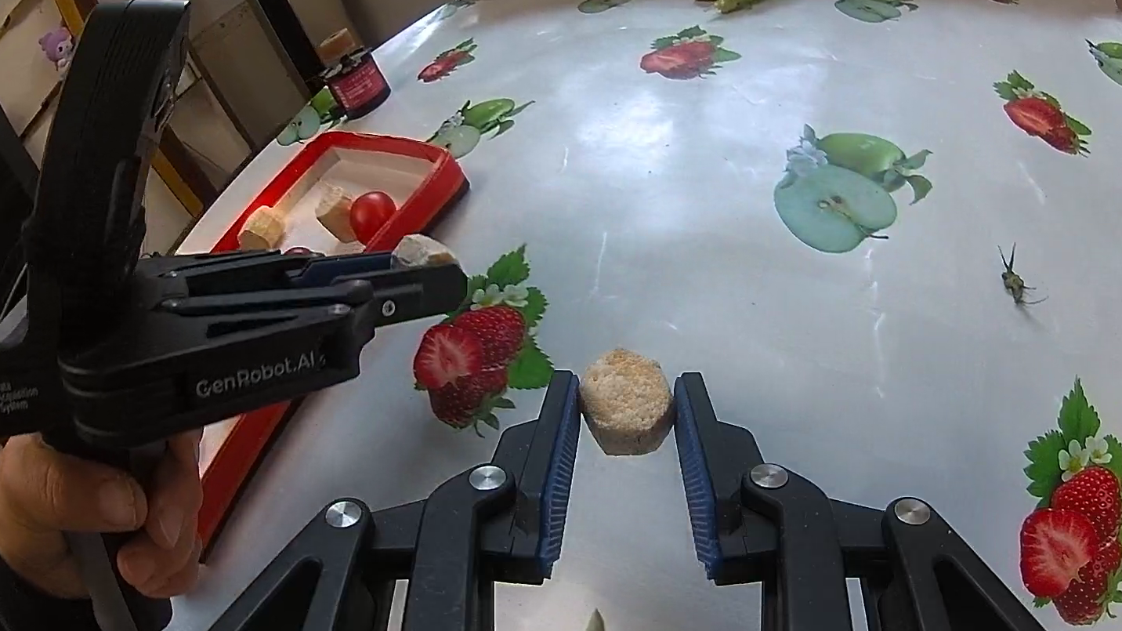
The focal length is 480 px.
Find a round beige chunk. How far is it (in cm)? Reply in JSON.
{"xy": [627, 410], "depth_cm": 11.3}
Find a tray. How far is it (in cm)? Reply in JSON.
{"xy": [446, 180], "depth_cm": 26.5}
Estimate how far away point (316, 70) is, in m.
1.58
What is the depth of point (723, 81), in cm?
30.0
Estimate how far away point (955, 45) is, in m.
0.28
